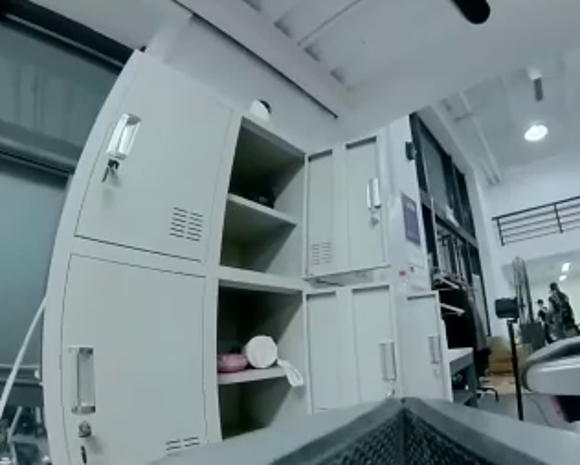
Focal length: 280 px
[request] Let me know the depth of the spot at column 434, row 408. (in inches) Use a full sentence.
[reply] The spot at column 434, row 408 has a depth from the camera of 3.2 inches.
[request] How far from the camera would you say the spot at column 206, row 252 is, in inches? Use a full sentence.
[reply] From where the picture was taken, the spot at column 206, row 252 is about 24.9 inches away.
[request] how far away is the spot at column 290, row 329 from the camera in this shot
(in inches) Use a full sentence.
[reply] The spot at column 290, row 329 has a depth from the camera of 31.7 inches.
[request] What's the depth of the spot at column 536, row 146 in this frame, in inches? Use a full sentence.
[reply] The spot at column 536, row 146 sits 173.9 inches from the camera.
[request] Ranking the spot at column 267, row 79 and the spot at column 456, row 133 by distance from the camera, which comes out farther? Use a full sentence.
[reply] Comparing the spot at column 267, row 79 with the spot at column 456, row 133, the object at greater depth is the spot at column 456, row 133.
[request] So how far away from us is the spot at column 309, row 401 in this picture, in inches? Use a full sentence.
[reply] From the viewpoint of this photo, the spot at column 309, row 401 is 26.1 inches away.
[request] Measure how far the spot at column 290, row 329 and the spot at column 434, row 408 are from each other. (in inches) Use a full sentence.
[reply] distance from the spot at column 290, row 329 to the spot at column 434, row 408 is roughly 29.8 inches
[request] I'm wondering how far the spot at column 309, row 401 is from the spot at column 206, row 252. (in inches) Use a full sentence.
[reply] The direct distance between the spot at column 206, row 252 and the spot at column 309, row 401 works out to 17.6 inches.
